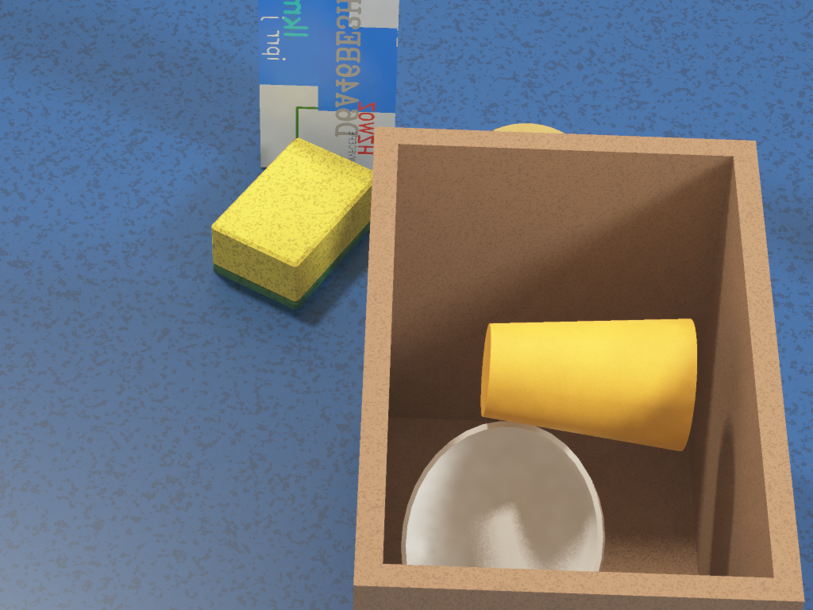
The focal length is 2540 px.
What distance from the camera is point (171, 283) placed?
5.089 feet

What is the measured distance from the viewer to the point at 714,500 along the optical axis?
1.349 meters

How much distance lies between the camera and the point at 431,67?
169.5 cm

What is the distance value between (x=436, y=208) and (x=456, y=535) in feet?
0.573

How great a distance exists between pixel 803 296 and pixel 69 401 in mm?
452

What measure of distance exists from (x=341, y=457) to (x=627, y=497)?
0.543ft

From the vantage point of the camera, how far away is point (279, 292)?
153.5 cm

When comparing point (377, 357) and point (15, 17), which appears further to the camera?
point (15, 17)

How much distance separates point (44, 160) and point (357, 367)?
0.266 meters

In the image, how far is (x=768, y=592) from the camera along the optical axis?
1127mm

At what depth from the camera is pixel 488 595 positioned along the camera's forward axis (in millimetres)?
1126

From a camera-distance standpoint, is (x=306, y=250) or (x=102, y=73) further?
(x=102, y=73)

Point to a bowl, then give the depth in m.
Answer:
(505, 504), 1.315 m

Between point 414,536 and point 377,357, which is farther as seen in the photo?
point 414,536

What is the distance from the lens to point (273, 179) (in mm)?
1559

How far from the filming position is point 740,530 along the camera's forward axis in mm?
1245

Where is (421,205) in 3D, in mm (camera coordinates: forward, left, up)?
(1353, -8, 53)

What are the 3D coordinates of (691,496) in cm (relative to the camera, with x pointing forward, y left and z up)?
(144.4, -16.2, -10.9)
